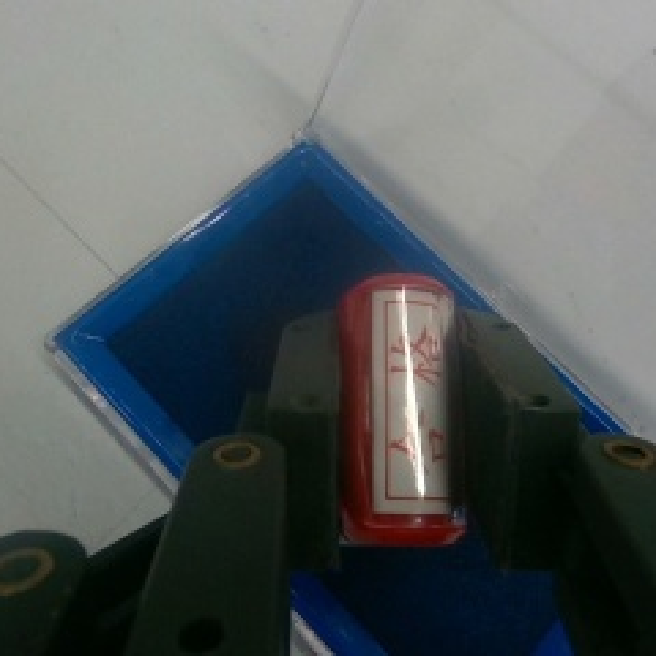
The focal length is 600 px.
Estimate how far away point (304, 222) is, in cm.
15.3
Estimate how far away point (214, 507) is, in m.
0.061
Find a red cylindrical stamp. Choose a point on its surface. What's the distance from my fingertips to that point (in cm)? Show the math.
Where the fingertips would meet: at (390, 362), depth ≈ 11.2 cm
Red cylindrical stamp: at (394, 315), depth ≈ 9.2 cm
Ahead = object depth − fingertip depth = 9.2 − 11.2 = -2.0 cm
Right of the fingertips ≈ -0.1 cm
Down from the fingertips ≈ -0.8 cm
Straight-line distance = √(ahead² + right² + down²) = √((-2.0)² + (-0.1)² + (-0.8)²) = 2.2 cm
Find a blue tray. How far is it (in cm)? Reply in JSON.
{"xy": [168, 345], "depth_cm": 13.9}
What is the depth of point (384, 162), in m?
0.176
